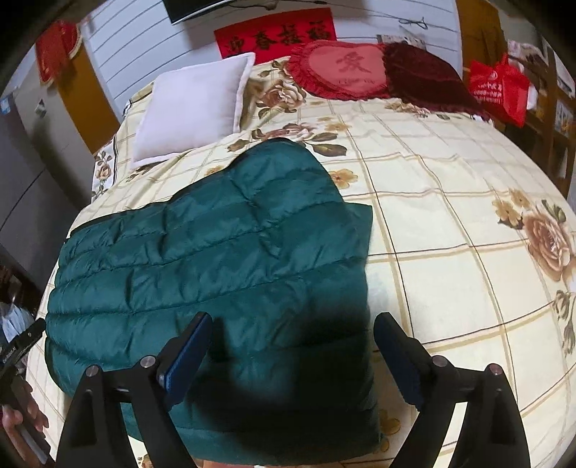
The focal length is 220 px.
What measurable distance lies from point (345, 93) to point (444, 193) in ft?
2.17

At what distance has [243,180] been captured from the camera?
19.7cm

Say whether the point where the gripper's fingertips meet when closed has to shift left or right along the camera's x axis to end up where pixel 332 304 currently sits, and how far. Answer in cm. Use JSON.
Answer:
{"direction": "right", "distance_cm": 2.3}

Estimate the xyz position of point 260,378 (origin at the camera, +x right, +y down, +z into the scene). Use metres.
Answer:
(-0.017, 0.068, 0.109)

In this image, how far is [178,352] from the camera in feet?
0.24

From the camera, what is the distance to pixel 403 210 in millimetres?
247

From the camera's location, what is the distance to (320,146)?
380 mm

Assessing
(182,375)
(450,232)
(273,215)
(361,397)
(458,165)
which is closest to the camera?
(182,375)

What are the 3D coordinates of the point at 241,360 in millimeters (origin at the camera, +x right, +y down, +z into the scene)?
(-29, 61, 117)

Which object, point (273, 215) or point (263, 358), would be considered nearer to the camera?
point (263, 358)

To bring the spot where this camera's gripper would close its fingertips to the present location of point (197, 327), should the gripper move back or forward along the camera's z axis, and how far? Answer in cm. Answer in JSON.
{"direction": "back", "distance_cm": 3.6}

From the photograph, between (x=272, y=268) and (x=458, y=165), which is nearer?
(x=272, y=268)

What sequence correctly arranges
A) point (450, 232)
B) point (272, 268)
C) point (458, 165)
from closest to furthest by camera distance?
point (272, 268), point (450, 232), point (458, 165)

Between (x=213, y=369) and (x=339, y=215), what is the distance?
135 mm

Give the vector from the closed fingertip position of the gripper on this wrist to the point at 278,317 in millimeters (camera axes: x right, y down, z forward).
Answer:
(-8, -1, -6)

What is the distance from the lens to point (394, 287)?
0.19 m

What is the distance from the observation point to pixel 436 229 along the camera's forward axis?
21.9 centimetres

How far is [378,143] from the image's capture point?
35.2cm

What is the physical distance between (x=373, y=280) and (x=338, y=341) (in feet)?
0.35

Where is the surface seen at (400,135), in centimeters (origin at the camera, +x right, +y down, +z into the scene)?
(22.4, -24.3, 36.3)

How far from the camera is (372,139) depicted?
14.42 inches

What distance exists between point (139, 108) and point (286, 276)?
969 mm

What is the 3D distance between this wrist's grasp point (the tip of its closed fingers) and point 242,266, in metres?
0.05

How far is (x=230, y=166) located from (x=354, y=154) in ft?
0.75

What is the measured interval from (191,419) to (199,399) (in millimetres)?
17

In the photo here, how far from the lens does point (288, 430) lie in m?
0.09

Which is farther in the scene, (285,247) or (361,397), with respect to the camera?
(285,247)
